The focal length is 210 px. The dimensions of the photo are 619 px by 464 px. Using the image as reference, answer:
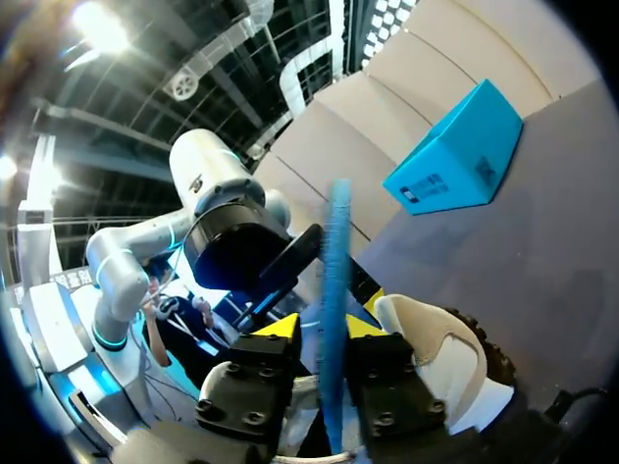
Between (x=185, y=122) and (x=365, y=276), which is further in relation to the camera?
(x=185, y=122)

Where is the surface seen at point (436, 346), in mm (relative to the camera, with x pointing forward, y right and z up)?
(77, 62, -57)

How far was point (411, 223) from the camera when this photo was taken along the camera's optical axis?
55.1 cm

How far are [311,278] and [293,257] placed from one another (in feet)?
6.32

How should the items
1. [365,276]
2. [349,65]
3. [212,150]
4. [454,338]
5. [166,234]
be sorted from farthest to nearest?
[349,65] → [166,234] → [212,150] → [365,276] → [454,338]

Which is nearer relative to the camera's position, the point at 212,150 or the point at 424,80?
the point at 212,150

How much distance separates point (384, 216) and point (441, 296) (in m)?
1.61

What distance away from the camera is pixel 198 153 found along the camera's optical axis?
23.1 centimetres

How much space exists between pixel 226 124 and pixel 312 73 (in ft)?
8.36

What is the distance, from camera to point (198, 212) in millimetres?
193

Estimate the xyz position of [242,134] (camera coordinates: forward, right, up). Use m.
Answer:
(5.083, -1.873, 2.692)

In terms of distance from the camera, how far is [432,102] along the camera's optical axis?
1538 millimetres

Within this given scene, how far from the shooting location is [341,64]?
4.32m

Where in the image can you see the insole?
(335,323)

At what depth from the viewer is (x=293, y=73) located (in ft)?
12.60

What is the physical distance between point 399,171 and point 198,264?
0.46m

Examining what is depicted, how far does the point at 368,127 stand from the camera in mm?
1624

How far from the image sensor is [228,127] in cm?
444.8
